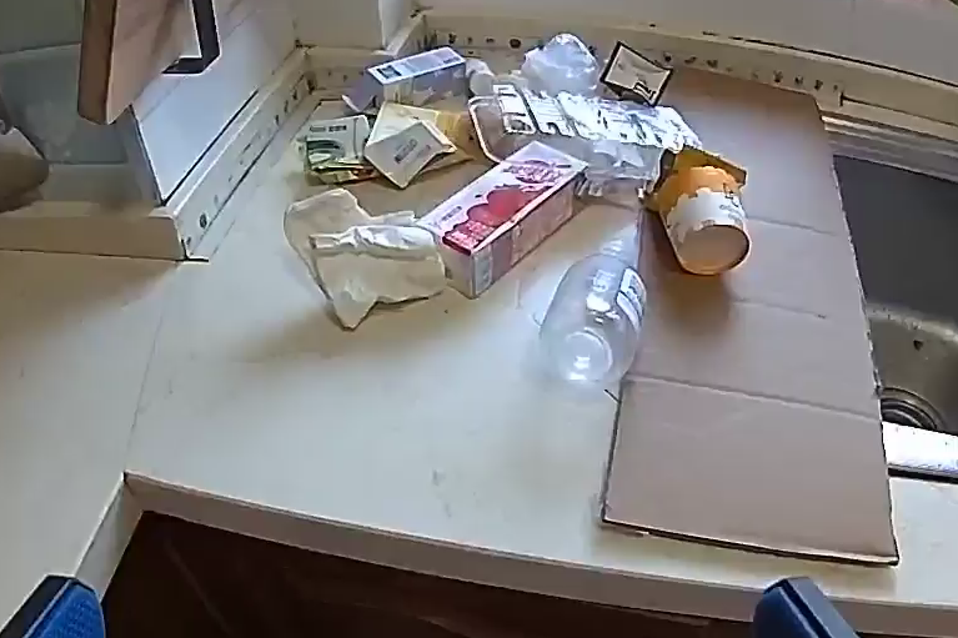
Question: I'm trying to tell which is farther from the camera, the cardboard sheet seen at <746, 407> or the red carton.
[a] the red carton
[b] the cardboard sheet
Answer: a

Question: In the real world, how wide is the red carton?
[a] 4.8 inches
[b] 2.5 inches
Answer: b

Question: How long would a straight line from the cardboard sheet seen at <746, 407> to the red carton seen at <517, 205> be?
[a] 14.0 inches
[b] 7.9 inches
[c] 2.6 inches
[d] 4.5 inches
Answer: b

